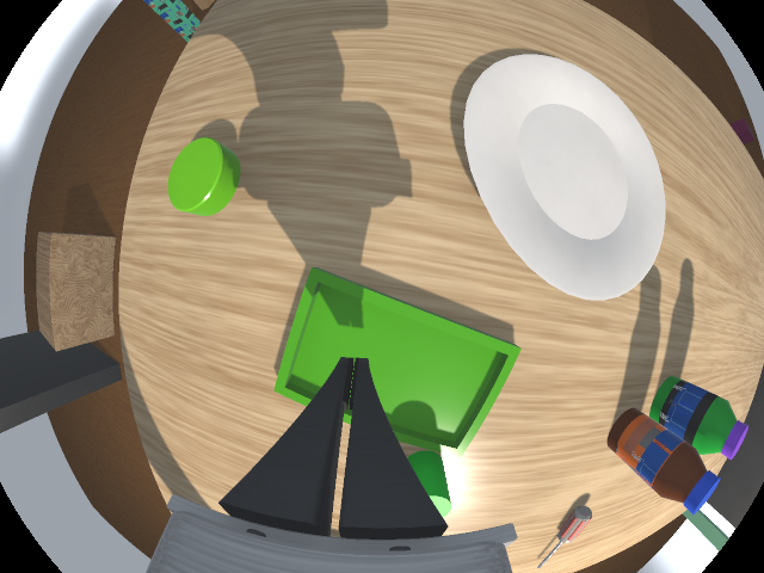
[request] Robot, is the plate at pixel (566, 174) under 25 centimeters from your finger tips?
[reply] yes
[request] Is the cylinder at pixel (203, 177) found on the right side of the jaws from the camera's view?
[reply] no
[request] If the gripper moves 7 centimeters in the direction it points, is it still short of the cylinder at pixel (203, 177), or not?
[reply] no
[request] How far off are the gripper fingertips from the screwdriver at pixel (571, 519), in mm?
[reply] about 287 millimeters
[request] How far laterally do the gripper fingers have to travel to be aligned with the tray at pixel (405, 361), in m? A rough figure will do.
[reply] 0.03 meters to the right
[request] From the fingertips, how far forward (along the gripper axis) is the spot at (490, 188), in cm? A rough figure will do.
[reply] about 2 centimeters
